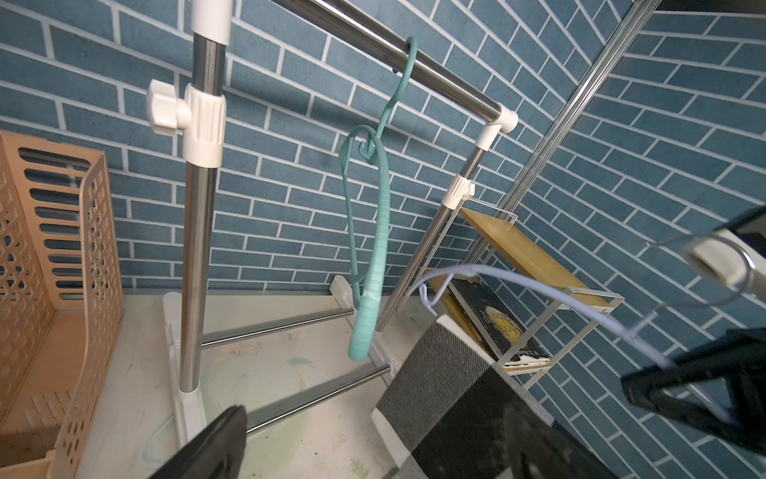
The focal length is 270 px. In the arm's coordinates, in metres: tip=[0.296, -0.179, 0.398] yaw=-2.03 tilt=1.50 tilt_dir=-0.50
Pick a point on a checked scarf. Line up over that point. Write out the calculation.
Checked scarf: at (448, 385)
Spot straight below the gripper: below the image
Offset right in the image: about 0.162 m
Offset up in the image: about 0.140 m
Image right, in the arm's axes = (cos(yaw), sin(yaw)) = (cos(-2.03), sin(-2.03)) = (-0.443, -0.896)
Image up, in the arm's axes = (-sin(yaw), cos(yaw)) = (0.896, -0.443)
Move = offset right * image right + offset up * image up = 0.162 * (-0.443, -0.896) + 0.140 * (0.896, -0.443) = (0.054, -0.207) m
New position = tip + move = (0.296, -0.179) + (0.054, -0.207) = (0.350, -0.386) m
Length of the move = sqrt(0.054^2 + (-0.207)^2) = 0.214 m
Already lined up (within 0.02 m)? 0.214 >= 0.02, so no
